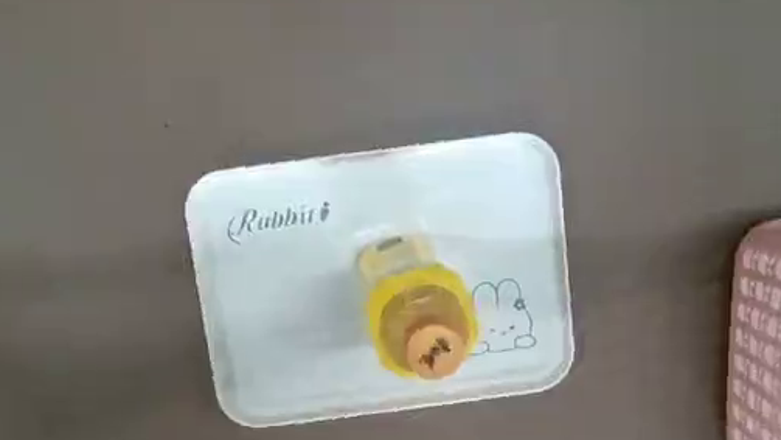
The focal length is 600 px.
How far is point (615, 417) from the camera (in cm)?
52.8
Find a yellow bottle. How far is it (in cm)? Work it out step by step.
Pixel: (420, 305)
Edges: (367, 315), (471, 298)
Apparent span = sqrt((471 - 367)**2 + (315 - 298)**2) = 105 px
Real span ~ 5.9 cm
Depth = focal length * real span / apparent span = 600 * 5.9 / 105 = 33.7 cm
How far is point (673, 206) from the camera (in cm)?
50.1
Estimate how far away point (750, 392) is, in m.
0.48
